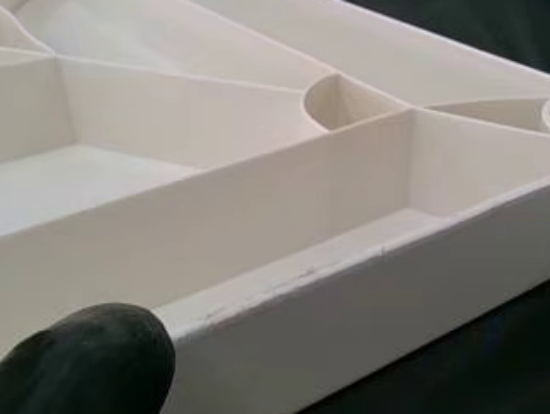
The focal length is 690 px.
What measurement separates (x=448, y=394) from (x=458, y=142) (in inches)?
2.91

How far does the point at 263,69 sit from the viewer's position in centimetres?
25.8

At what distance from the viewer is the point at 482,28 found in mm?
387

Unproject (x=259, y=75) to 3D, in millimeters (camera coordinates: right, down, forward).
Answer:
(-5, -48, 260)

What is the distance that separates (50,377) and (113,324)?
0.051 feet

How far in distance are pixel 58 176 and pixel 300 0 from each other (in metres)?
0.128

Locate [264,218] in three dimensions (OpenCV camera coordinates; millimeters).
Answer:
(-2, 3, 182)

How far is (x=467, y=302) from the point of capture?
0.162 m

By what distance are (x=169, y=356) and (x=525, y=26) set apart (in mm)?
353

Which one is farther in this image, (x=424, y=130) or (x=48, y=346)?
(x=424, y=130)

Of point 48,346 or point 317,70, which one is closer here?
point 48,346

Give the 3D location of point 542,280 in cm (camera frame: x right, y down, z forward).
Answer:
(7.0, 1.9, 17.7)

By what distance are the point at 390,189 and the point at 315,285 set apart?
0.272 feet

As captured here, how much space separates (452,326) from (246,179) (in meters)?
0.062

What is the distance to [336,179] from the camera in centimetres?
19.1

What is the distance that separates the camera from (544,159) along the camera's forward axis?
173 millimetres

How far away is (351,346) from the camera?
0.146 meters

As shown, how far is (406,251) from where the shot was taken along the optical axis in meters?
0.138

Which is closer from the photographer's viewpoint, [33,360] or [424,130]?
[33,360]

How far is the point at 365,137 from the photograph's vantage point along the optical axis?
191 mm

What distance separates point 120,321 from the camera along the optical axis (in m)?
0.090

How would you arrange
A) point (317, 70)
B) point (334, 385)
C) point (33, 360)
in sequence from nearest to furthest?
point (33, 360)
point (334, 385)
point (317, 70)

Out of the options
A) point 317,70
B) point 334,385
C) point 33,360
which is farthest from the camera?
point 317,70
